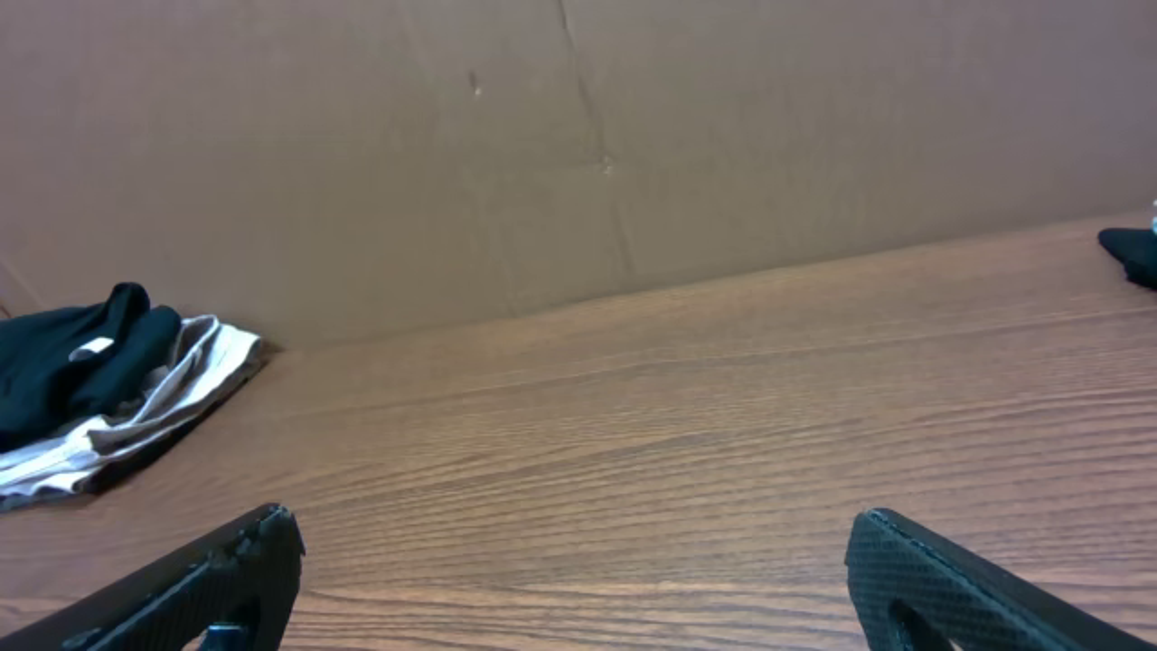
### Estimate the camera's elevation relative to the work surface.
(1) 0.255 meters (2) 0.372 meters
1

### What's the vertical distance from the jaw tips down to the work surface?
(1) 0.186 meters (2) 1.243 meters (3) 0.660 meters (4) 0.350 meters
1

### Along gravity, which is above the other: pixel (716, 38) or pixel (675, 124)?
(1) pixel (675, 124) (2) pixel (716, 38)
2

